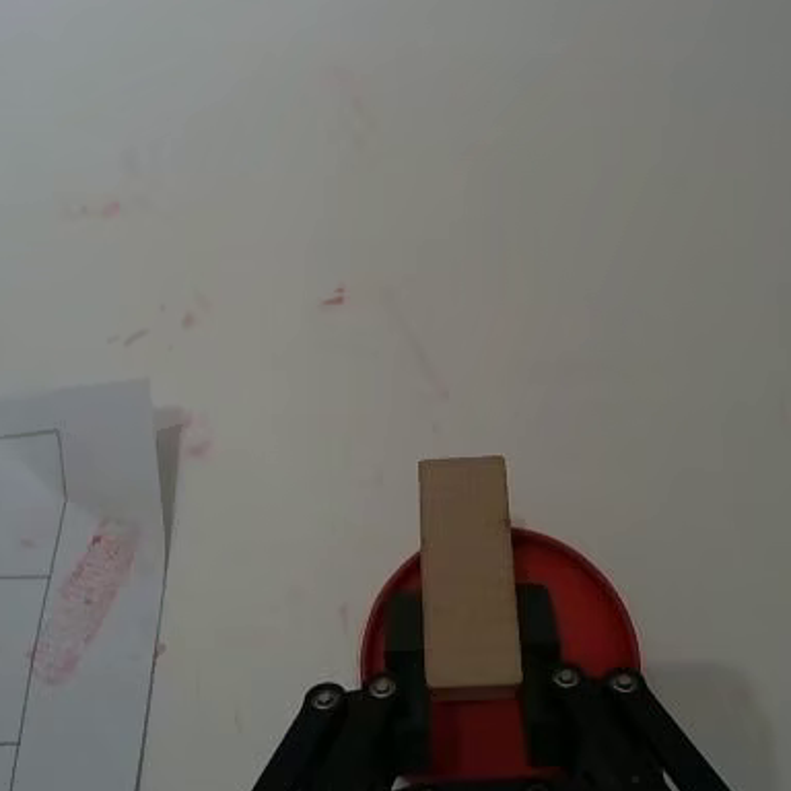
how wide the stamp is? Give it in cm.
1.8 centimeters
Estimate how far from the lens the stamp is. Give it in cm.
16.3 centimeters
What is the longest measurement of the stamp? Give it in cm.
4.9 centimeters
